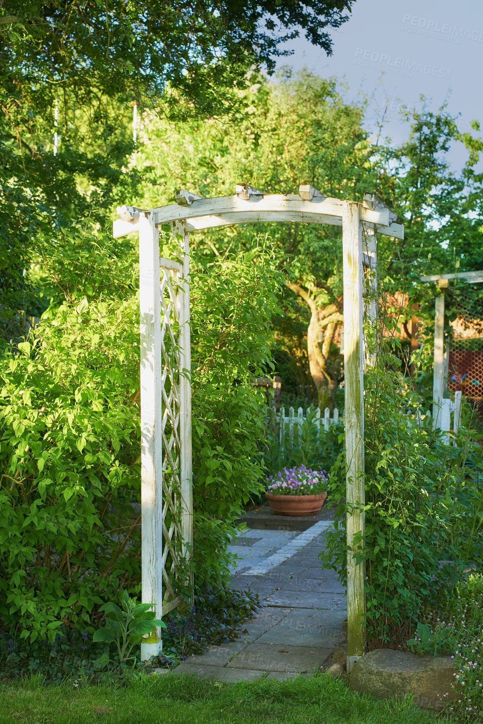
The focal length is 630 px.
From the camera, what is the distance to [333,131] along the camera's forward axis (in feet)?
47.4

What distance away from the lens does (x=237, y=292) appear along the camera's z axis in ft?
14.6

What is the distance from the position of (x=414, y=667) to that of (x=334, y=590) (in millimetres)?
2217

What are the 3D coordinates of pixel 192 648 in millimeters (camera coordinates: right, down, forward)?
(-310, 1817, 3990)

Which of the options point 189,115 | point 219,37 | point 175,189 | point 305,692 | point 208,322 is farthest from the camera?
point 175,189

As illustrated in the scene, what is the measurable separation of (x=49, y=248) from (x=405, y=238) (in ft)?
35.5

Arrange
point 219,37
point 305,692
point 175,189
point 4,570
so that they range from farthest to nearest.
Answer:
1. point 175,189
2. point 219,37
3. point 4,570
4. point 305,692

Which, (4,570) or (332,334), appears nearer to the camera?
(4,570)

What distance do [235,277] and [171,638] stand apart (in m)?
2.45

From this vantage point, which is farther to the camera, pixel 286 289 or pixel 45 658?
pixel 286 289

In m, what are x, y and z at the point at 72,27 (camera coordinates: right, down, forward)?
(-1.94, -3.83, 7.20)

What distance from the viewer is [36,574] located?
12.9ft

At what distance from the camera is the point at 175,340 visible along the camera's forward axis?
14.5ft

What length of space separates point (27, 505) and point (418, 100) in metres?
13.4

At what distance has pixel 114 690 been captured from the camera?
3.41 m

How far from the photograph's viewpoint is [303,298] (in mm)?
16156

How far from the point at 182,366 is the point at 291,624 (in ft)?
6.67

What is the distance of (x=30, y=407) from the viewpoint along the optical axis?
3762 millimetres

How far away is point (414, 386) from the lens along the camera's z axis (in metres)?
4.47

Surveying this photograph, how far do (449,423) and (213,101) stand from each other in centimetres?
544

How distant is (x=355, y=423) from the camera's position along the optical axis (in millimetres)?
3666

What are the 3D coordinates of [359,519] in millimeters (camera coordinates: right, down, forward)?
(681, 908, 3633)

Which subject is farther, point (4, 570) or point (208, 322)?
point (208, 322)
